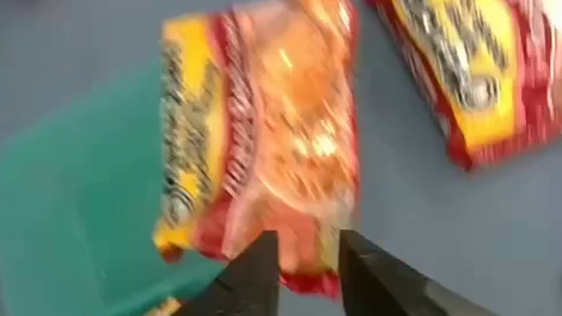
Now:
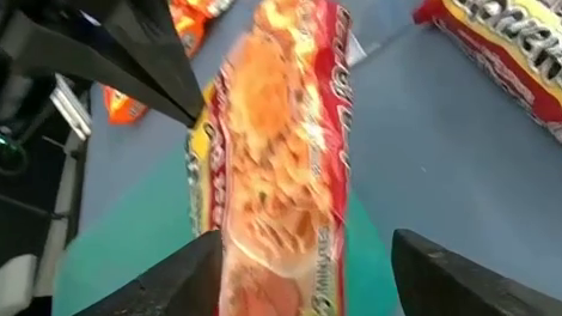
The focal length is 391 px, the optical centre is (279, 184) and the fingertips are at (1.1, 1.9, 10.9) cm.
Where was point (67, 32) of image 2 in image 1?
out of view
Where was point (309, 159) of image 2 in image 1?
[338, 136]
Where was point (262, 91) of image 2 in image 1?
[303, 71]
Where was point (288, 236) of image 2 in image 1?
[314, 187]
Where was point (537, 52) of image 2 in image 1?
[448, 69]
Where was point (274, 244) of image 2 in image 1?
[301, 191]
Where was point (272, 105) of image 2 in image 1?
[311, 86]
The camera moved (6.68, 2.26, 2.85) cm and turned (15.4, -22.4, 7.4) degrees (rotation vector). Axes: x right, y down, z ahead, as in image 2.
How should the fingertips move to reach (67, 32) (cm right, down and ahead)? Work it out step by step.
Match in image 1: out of view, so can't triangulate
Depth: about 16.9 cm
Right of the camera = (x - centre x) * depth / focal length = (67 - 279) * 16.9 / 391 = -9.2 cm
Down from the camera = (y - centre y) * depth / focal length = (32 - 184) * 16.9 / 391 = -6.6 cm
From the fingertips = (right, down, depth) - fingertips = (-9.2, -6.6, 16.9) - (1.1, 1.9, 10.9) = (-10.3, -8.5, 6.0) cm
Would the fingertips close on that exact spot? no
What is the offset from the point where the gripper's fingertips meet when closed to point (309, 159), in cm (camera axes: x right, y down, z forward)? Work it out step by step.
Match in image 1: (338, 136)
Lens distortion: small
Corrected for the turn = (338, 136) rotated by (-15.4, 22.4, -7.4) degrees = (513, 224)
Shift in x = 513 - 309 = 204 px
Pixels from centre = 513 - 279 = 234 px
Depth = (focal length * move right - pixels from centre * move ahead) / shift = (391 * 6.68 - 234 * 2.85) / 204 = (2611.88 - 666.9) / 204 = 1944.98 / 204 = 9.5 cm
Right of the camera = (x - centre x) * depth / focal length = (309 - 279) * 9.5 / 391 = 0.7 cm
Down from the camera = (y - centre y) * depth / focal length = (159 - 184) * 9.5 / 391 = -0.6 cm
From the fingertips = (right, down, depth) - fingertips = (0.7, -0.6, 9.5) - (1.1, 1.9, 10.9) = (-0.4, -2.5, -1.4) cm
Would the fingertips close on that exact spot? no
